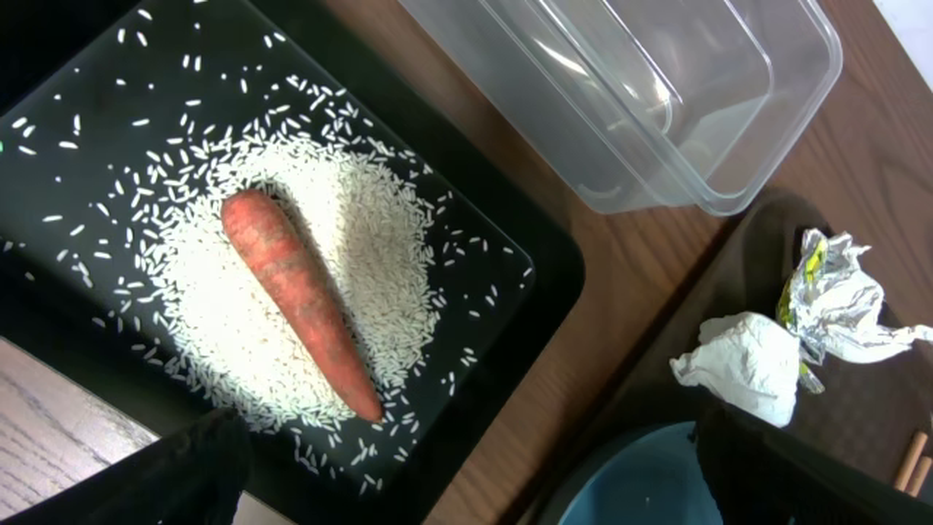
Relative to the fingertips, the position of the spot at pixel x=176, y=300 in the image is higher.
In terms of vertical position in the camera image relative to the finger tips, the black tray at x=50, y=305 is further up.
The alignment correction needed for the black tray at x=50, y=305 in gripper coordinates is 18.6 centimetres left and 3.6 centimetres down.
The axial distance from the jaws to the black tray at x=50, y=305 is 10.8 centimetres.
